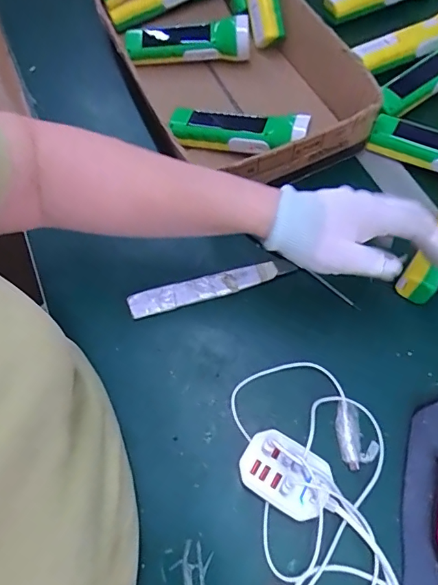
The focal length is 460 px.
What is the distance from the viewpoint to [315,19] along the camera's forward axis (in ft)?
1.848

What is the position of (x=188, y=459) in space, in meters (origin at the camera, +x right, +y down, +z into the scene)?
(-0.027, 0.149, 0.412)

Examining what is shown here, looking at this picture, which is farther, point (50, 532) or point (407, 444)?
point (407, 444)

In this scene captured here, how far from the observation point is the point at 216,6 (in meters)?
0.685

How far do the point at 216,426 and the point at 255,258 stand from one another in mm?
181

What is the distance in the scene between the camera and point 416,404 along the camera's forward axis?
0.423m

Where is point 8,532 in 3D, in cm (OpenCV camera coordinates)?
(-10.9, 12.3, 23.8)

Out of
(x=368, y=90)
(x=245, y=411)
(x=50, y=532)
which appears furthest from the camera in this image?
(x=368, y=90)

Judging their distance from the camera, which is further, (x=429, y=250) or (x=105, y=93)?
(x=105, y=93)

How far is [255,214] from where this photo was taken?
375mm

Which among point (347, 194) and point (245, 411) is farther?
point (245, 411)

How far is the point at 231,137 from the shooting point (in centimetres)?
52.3

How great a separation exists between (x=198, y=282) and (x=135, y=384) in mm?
122

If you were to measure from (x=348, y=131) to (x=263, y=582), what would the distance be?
0.435 meters

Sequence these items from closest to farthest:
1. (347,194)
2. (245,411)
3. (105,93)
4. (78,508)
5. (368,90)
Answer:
(78,508), (347,194), (245,411), (368,90), (105,93)

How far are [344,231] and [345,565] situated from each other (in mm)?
265

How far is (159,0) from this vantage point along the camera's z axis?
670mm

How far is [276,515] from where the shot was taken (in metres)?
0.390

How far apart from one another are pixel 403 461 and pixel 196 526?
186 millimetres

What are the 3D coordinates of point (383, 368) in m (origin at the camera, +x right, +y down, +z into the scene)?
(0.157, 0.073, 0.441)

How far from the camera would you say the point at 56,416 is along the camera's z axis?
299 mm

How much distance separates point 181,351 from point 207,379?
4.0 cm

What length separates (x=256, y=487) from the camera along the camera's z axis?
14.73 inches
